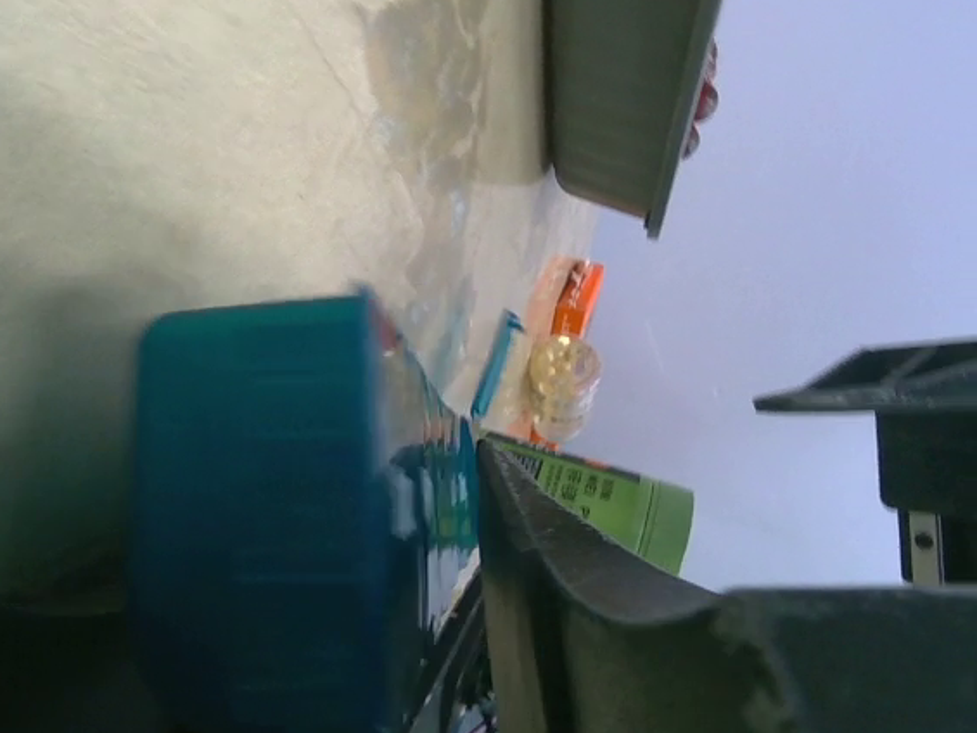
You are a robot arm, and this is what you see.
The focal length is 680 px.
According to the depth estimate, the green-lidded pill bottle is 11.3in from the camera.
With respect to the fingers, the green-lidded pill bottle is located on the right.
